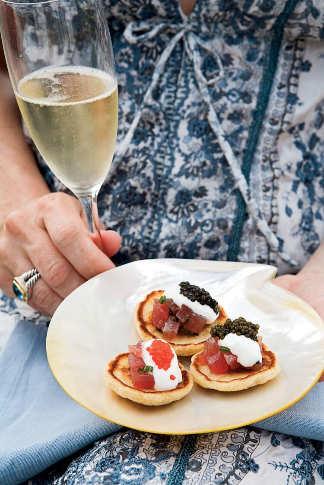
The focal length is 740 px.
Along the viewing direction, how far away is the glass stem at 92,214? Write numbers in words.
Twenty inches

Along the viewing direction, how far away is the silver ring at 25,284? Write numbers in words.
Twenty-one inches

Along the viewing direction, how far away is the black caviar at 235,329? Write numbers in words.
Eighteen inches

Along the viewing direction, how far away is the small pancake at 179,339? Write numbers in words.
Nineteen inches

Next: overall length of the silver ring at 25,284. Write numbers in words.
One inch

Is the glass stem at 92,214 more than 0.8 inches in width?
No

